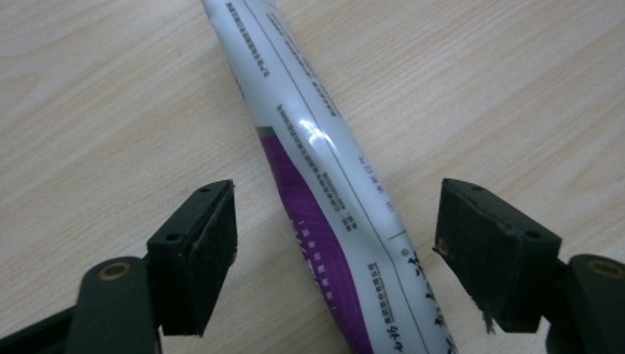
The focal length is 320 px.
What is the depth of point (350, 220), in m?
0.09
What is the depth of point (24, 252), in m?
0.13
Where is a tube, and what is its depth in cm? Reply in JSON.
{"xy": [358, 252], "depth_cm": 9.4}
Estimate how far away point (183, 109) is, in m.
0.14
